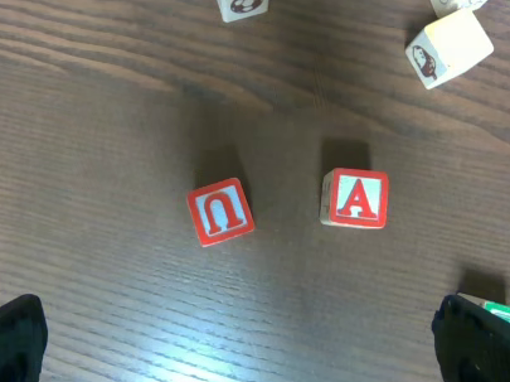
### You're looking through the wrist camera. How would you move to aim straight at the cube at pixel column 450, row 47, in cm? Digits only. Positive means right and down.
(12.1, -3.6)

### Determine if the end effector, advanced 7.2 centimetres along its pointing direction, would still be short of the cube at pixel column 450, row 47. Answer yes or no.
Yes.

